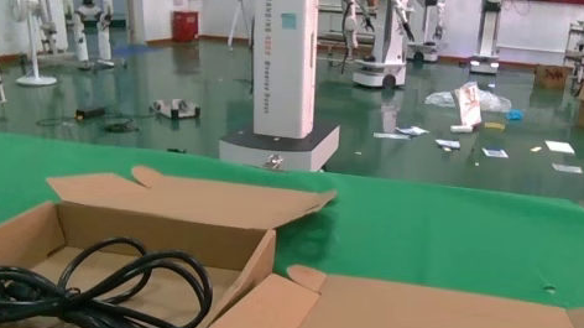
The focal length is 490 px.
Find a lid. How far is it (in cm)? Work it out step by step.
Pixel: (194, 199)
Endpoints: (50, 179), (310, 212)
Span in the image = √((310 − 50)² + (212 − 179)²) = 262 px
Physical span ≈ 30.8 cm
Depth = focal length × physical span ÷ span in the image = 490 × 30.8 ÷ 262 = 57.6 cm
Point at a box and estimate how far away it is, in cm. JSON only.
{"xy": [214, 220], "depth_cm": 51.3}
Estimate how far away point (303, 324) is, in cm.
39.2
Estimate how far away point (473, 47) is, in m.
6.667
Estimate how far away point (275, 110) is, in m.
2.625
